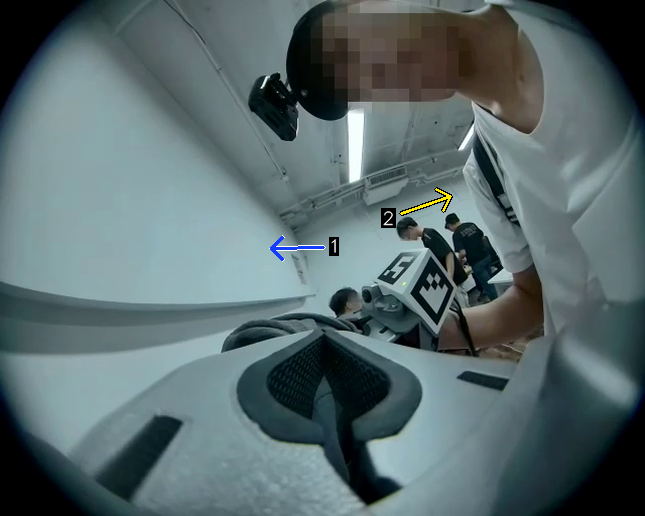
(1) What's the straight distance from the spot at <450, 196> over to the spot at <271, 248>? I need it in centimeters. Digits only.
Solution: 406
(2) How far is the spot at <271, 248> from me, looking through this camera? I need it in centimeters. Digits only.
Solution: 176
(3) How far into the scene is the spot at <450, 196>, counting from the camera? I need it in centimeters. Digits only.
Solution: 285
